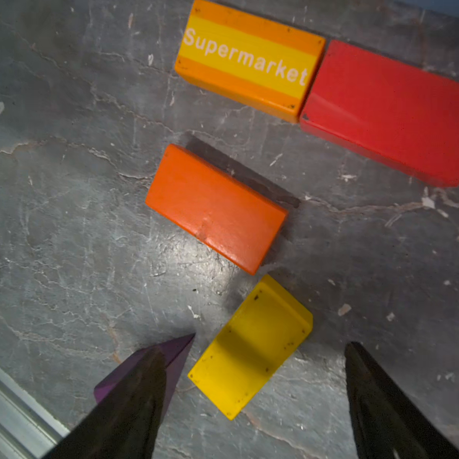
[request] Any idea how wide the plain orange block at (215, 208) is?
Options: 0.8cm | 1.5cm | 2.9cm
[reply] 2.9cm
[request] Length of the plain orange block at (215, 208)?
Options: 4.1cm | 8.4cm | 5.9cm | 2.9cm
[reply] 5.9cm
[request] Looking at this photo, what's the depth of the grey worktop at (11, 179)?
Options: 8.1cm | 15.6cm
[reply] 15.6cm
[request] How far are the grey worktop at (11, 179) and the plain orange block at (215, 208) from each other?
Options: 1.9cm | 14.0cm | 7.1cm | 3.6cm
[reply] 14.0cm
